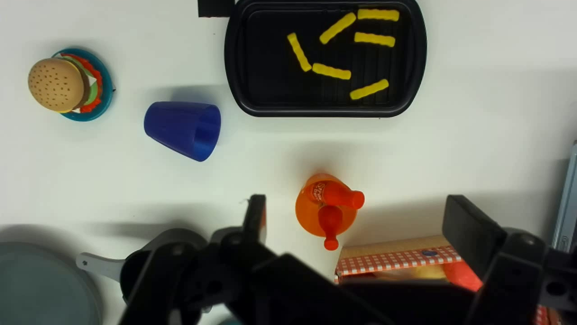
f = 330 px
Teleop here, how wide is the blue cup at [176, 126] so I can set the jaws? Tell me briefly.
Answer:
Around 66 millimetres, I'd say.
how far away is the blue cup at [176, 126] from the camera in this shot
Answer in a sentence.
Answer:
I'd say 412 millimetres.
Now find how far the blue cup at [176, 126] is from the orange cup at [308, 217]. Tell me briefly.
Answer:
201 millimetres
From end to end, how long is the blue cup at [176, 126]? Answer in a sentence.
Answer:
It comes to about 99 millimetres.
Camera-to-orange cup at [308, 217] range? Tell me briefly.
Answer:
Depth: 425 millimetres.
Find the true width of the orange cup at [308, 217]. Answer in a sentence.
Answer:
I'd put it at 78 millimetres.
